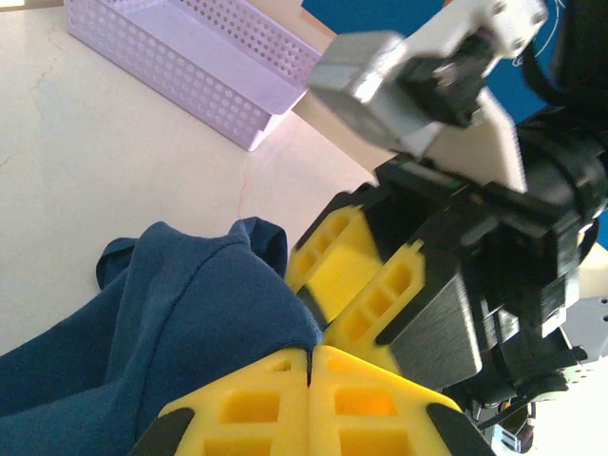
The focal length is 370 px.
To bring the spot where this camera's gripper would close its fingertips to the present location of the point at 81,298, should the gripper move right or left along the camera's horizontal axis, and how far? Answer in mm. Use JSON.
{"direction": "left", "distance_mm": 199}

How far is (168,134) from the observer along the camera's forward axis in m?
0.49

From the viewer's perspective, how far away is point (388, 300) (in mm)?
132

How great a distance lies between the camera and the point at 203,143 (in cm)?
51.1

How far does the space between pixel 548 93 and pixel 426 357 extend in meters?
0.13

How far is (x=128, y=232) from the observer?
0.39 metres

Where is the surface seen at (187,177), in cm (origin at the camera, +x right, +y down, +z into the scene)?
(-14.5, -6.2, 46.3)

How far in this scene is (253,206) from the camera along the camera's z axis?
0.48 meters

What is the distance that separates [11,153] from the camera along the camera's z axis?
1.238ft

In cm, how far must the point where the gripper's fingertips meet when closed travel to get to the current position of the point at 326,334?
4.9

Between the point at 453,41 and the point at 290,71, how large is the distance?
0.63 metres

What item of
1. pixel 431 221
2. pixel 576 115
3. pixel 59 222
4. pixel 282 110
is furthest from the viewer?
pixel 282 110

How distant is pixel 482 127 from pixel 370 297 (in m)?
0.07

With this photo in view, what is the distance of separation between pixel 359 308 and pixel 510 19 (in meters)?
0.10

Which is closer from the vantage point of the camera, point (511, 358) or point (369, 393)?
point (369, 393)

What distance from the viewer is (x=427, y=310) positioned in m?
0.12

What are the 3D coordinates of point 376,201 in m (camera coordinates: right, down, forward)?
(0.032, -0.012, 0.168)

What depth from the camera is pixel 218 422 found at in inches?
2.39

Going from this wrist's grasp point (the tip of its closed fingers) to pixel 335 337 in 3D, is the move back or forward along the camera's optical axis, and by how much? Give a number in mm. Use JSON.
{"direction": "forward", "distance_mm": 43}

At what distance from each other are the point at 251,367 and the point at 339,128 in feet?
2.20

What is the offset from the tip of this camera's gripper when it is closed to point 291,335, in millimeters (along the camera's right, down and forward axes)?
(-5, -5, 10)

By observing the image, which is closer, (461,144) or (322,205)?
(461,144)

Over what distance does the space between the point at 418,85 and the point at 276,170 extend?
446 mm

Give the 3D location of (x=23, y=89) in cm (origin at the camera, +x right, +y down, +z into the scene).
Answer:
(-32.6, -16.0, 42.9)

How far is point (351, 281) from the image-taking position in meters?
0.18

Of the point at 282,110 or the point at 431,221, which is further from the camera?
the point at 282,110

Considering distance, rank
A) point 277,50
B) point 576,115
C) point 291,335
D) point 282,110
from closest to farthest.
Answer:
point 291,335
point 576,115
point 282,110
point 277,50
